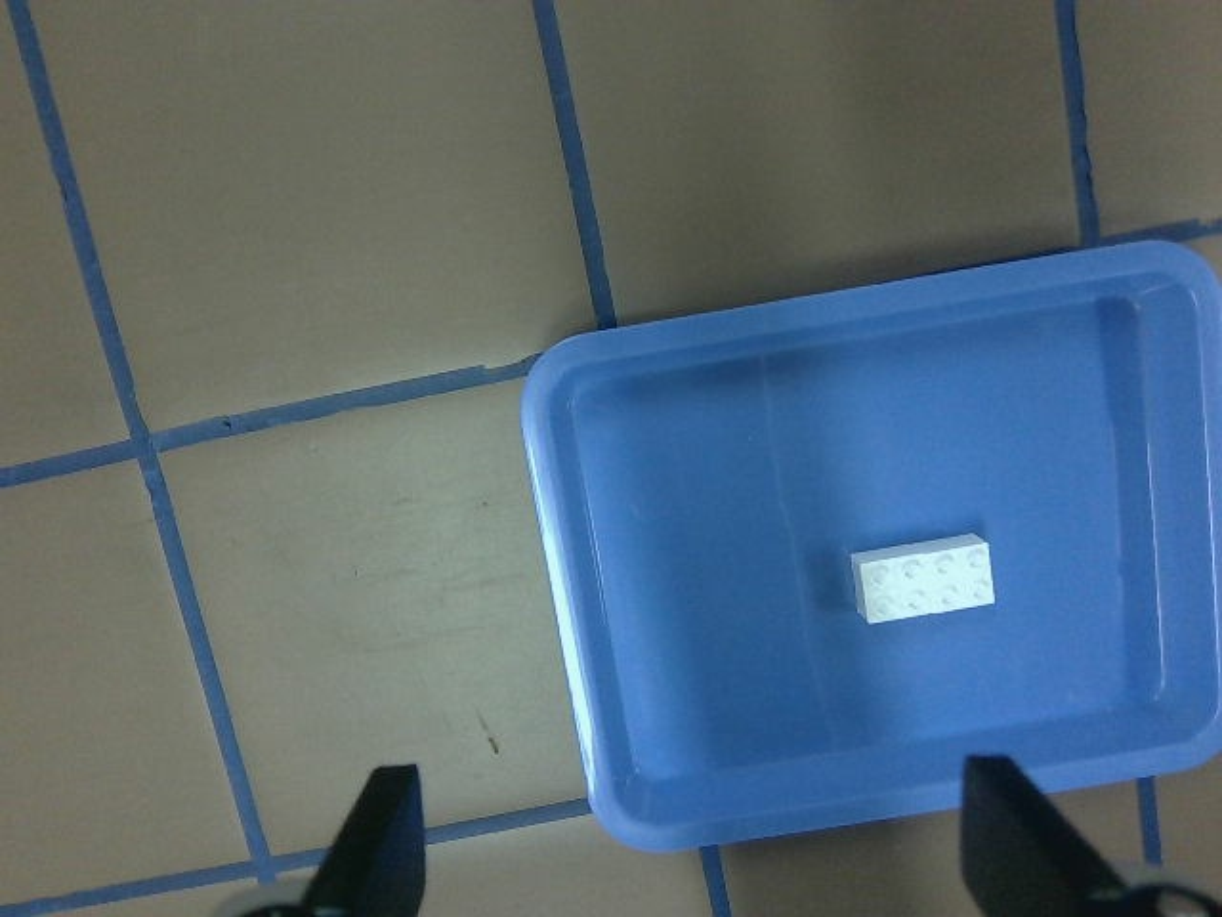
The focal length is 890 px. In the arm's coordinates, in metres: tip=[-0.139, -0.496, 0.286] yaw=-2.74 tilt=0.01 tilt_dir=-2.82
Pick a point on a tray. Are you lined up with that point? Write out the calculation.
Tray: pixel (573, 633)
Going straight down, the gripper lands at: (637, 508)
Error right in the picture ≈ -0.034 m
Error up in the picture ≈ -0.059 m
Picture right, in the arm's axes = (cos(yaw), sin(yaw)) = (cos(-2.74), sin(-2.74)) = (-0.920, -0.391)
Picture up, in the arm's axes = (-sin(yaw), cos(yaw)) = (0.391, -0.920)
Move = error right × picture right + error up × picture up = -0.034 × (-0.920, -0.391) + (-0.059) × (0.391, -0.920) = (0.008, 0.068) m
Target = tip + move = (-0.139, -0.496) + (0.008, 0.068) = (-0.131, -0.428) m
Distance to move = √(0.008² + 0.068²) = 0.068 m
Lined up (within 0.02 m)? 0.068 ≥ 0.02, so no
